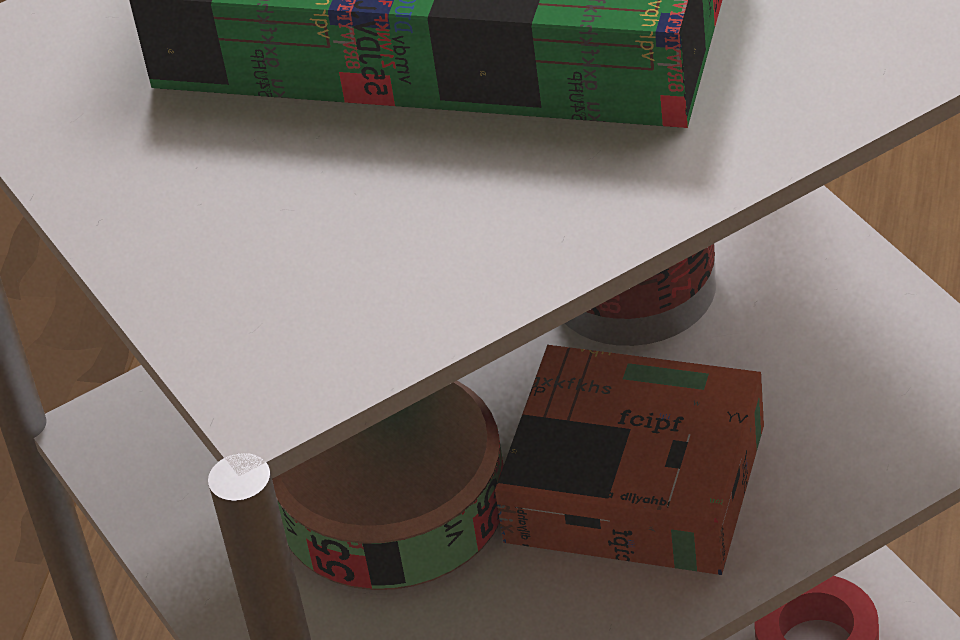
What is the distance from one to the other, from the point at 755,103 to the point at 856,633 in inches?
14.52

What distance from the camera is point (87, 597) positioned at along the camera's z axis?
1.147m

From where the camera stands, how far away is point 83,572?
1138mm

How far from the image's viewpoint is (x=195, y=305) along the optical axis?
2.773 ft

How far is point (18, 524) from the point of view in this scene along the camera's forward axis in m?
2.225

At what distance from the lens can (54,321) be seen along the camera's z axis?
2.386 metres

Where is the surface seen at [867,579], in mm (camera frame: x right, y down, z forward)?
(171, 114, 1226)

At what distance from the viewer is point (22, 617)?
2.157 meters

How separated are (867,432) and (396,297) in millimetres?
263

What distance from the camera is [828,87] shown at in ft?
2.900

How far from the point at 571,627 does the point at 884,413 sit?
15.0 cm

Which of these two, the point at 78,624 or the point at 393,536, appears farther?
the point at 78,624

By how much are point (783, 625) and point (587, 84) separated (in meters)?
0.402

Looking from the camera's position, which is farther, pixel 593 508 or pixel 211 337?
pixel 593 508

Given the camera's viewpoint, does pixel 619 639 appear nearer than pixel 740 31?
No

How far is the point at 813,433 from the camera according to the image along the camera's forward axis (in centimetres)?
103.6

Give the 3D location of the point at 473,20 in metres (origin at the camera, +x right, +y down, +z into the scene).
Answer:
(-0.002, -0.093, 0.866)

